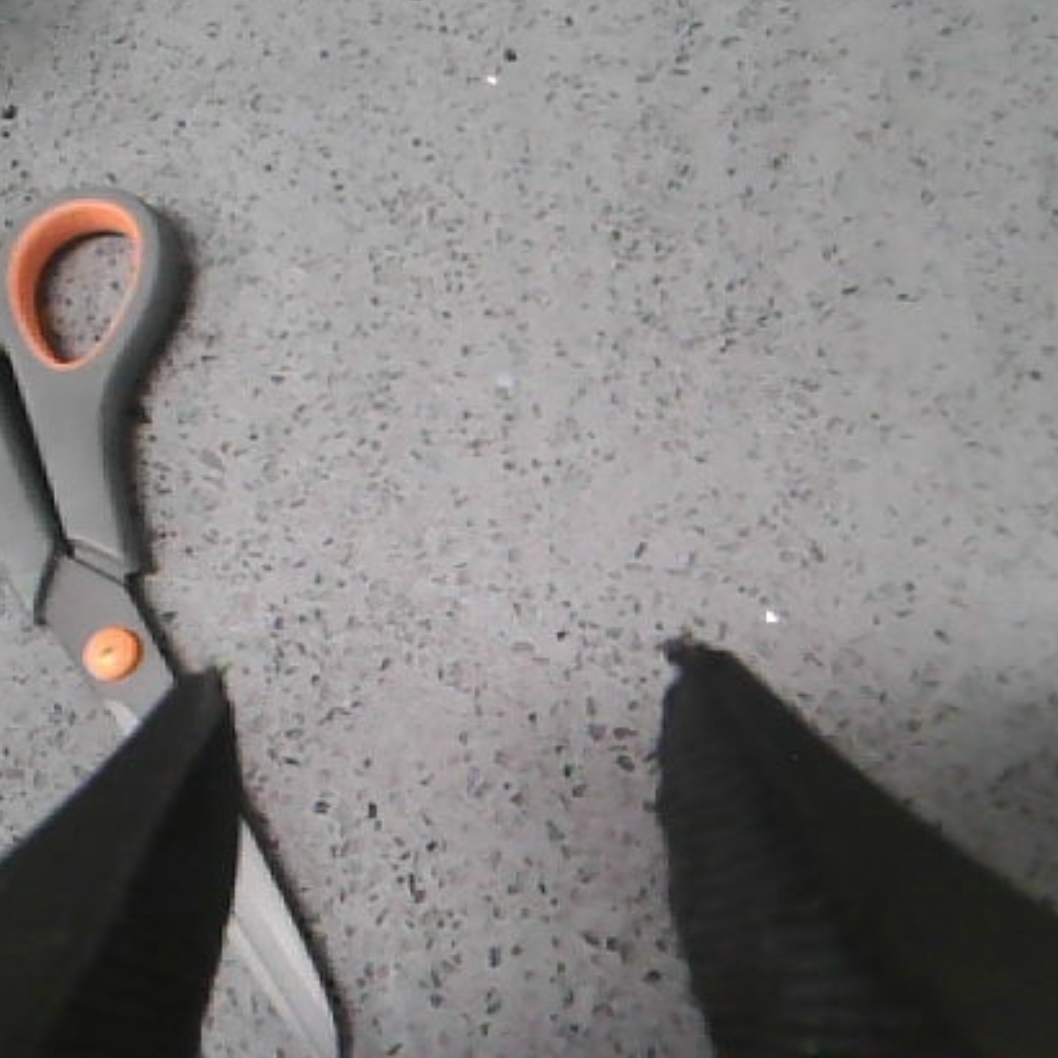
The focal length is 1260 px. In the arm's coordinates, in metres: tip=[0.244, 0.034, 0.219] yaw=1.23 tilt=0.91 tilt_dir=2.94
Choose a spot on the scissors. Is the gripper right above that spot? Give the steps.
Scissors: at (37, 476)
Spot straight below the gripper: (580, 931)
Gap right in the picture ≈ -0.101 m
Gap up in the picture ≈ 0.088 m
Picture right, in the arm's axes = (cos(yaw), sin(yaw)) = (cos(1.23), sin(1.23)) = (0.334, 0.942)
Picture up, in the arm's axes = (-sin(yaw), cos(yaw)) = (-0.942, 0.334)
Move = gap right · picture right + gap up · picture up = -0.101 · (0.334, 0.942) + 0.088 · (-0.942, 0.334) = (-0.117, -0.066) m
Target = tip + move = (0.244, 0.034) + (-0.117, -0.066) = (0.127, -0.032) m
Length of the move = √((-0.117)² + (-0.066)²) = 0.134 m
Lined up (within 0.02 m)? 0.134 ≥ 0.02, so no
